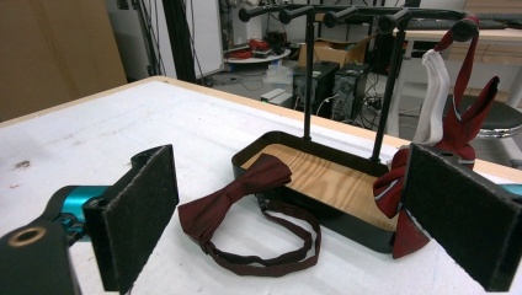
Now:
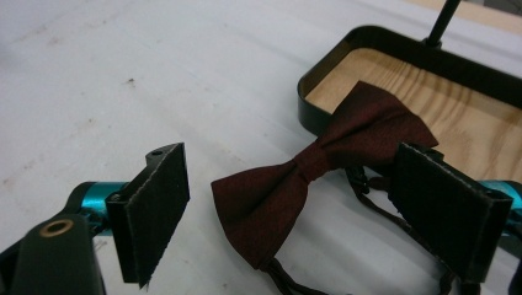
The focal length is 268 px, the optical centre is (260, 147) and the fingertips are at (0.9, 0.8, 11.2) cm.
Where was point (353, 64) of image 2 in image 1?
[269, 151]
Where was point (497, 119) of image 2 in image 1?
[342, 174]
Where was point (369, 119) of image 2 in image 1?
[265, 168]
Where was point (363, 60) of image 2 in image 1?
[274, 149]
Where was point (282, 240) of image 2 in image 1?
[215, 226]
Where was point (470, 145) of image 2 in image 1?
[326, 186]
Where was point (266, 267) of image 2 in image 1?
[204, 242]
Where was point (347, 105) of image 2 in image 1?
[255, 163]
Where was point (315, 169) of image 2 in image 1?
[235, 191]
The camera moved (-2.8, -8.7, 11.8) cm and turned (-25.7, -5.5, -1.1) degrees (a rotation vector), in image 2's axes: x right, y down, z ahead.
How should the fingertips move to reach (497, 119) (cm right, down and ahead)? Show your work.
Match in image 1: (342, 174)
Lens distortion: small
Without the rotation = (342, 174) rotated by (25.7, 5.5, 1.1) degrees = (378, 50)
Disparity in x = 378 - 497 = -119 px
Pixels from centre = 378 - 260 = 118 px
Depth = (focal length * move right - pixels from centre * move ahead) / disparity = (268 * (-2.8) - 118 * 11.8) / (-119) = (-750.4 - 1392.4) / (-119) = -2142.8 / (-119) = 18.0 cm
Right of the camera ≈ 16.1 cm
Down from the camera ≈ -1.9 cm
From the fingertips = (right, down, depth) - fingertips = (16.1, -1.9, 18.0) - (0.9, 0.8, 11.2) = (15.2, -2.7, 6.8) cm
Would closing now pinch that exact spot? no
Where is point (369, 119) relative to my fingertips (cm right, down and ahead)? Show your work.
Match in image 1: (265, 168)
Lens distortion: small
Without the rotation = (265, 168) rotated by (25.7, 5.5, 1.1) degrees = (293, 43)
Disparity in x = 293 - 369 = -76 px
Pixels from centre = 293 - 260 = 33 px
Depth = (focal length * move right - pixels from centre * move ahead) / disparity = (268 * (-2.8) - 33 * 11.8) / (-76) = (-750.4 - 389.4) / (-76) = -1139.8 / (-76) = 15.0 cm
Right of the camera = (x - centre x) * depth / focal length = (369 - 260) * 15.0 / 268 = 6.1 cm
Down from the camera = (y - centre y) * depth / focal length = (119 - 147) * 15.0 / 268 = -1.6 cm
From the fingertips = (right, down, depth) - fingertips = (6.1, -1.6, 15.0) - (0.9, 0.8, 11.2) = (5.2, -2.4, 3.8) cm
Would closing now pinch that exact spot? no
